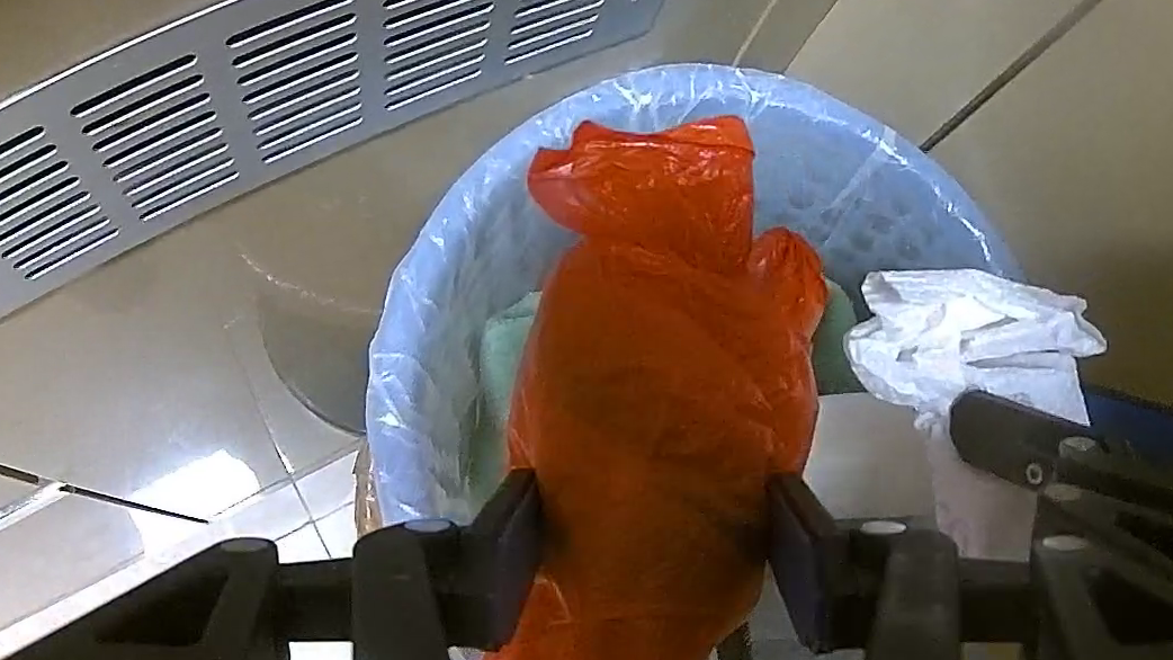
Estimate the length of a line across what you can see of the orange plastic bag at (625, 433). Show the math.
True size ≈ 5.4 cm
Opposite edges: (508, 419), (807, 456)
Apparent size = √((807 - 508)² + (456 - 419)²) = 301 px
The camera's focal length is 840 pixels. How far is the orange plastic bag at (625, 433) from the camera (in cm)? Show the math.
Distance from the camera = focal length × true size / apparent size = 840 × 5.4 / 301 = 15.1 cm
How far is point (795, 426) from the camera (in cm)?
14.7
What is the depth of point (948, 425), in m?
0.207
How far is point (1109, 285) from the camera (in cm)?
30.8
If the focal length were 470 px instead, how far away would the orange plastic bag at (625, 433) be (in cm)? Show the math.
Distance from the camera = focal length × true size / apparent size = 470 × 5.4 / 301 = 8.4 cm
